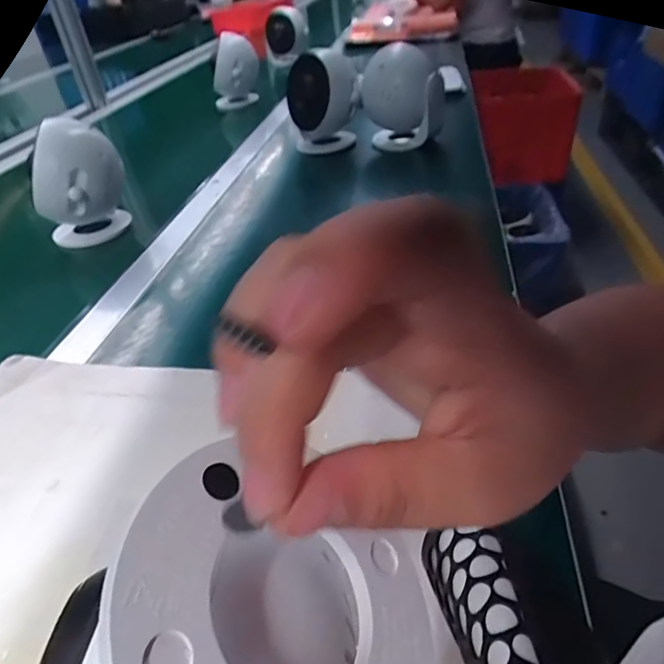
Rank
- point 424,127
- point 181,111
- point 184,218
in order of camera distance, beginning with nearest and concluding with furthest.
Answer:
point 184,218, point 424,127, point 181,111

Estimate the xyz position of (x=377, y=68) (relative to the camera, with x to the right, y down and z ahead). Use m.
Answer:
(0.062, -0.359, 0.675)

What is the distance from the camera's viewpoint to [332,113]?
70.0cm

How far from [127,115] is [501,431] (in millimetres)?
1310

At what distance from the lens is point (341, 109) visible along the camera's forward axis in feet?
2.275

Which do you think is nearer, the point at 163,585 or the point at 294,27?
the point at 163,585

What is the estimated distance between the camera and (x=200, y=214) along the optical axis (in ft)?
2.060

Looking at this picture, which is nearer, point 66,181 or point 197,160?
point 66,181

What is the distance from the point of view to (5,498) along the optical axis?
1.058ft

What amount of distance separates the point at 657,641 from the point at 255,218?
525mm

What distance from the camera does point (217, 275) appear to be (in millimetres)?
488

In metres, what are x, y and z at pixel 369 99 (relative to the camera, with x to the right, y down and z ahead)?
(0.053, -0.333, 0.711)

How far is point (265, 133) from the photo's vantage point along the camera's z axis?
792 millimetres

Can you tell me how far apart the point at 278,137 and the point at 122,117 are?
63.3 centimetres

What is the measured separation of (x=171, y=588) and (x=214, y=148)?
1.188m

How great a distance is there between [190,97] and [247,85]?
6.62 inches

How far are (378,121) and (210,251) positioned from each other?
350 millimetres

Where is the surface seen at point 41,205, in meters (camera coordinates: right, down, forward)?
(-0.315, -0.137, 0.538)

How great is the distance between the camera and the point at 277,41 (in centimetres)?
126.6

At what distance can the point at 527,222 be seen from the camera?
5.629ft

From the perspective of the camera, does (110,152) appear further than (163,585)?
Yes

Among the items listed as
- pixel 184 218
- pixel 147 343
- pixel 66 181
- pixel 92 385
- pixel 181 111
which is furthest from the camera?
pixel 181 111

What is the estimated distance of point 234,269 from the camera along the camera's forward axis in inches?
19.16
